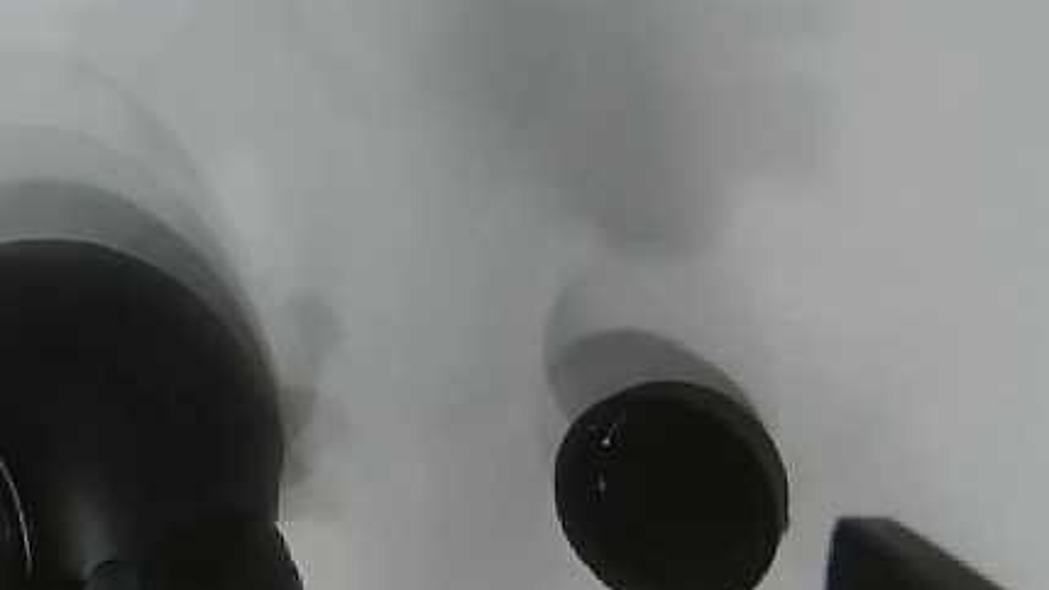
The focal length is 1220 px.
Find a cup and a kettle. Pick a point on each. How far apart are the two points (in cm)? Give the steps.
Cup: pixel (673, 495), depth ≈ 31.2 cm
Kettle: pixel (62, 459), depth ≈ 29.2 cm
Gap in the image plane ≈ 15.1 cm
Depth gap = 31.2 − 29.2 = 2.0 cm
Straight-line distance = √(gap in the image plane² + depth gap²) = √(15.1² + 2.0²) = 15.2 cm
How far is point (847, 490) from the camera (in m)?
0.30
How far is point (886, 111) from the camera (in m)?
0.29
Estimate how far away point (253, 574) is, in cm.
28.9
